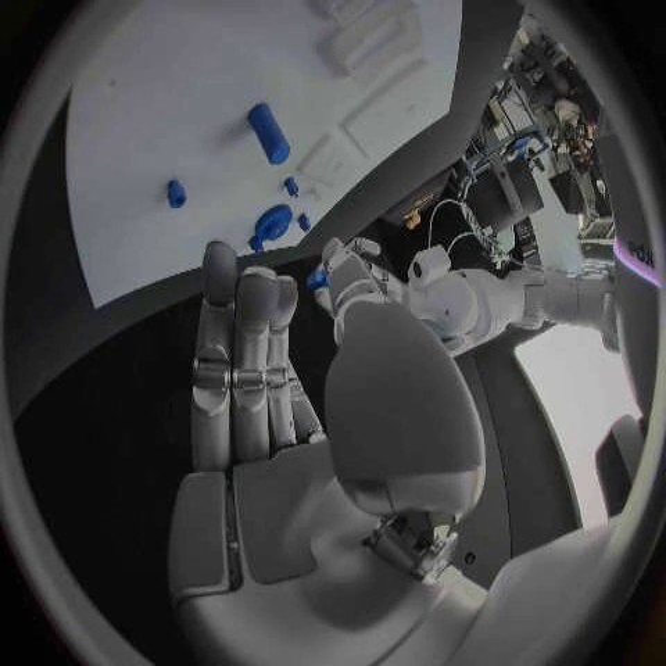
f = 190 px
- What distance is point column 333, row 176 from the camera at?
- About 23.6 centimeters
- How far back is point column 429, row 201 relative to point column 271, row 247, as seen by the camera?
- About 115.5 centimeters
- In terms of distance to the camera, which is greater: point column 290, row 219 or point column 243, row 172?
- Point column 290, row 219
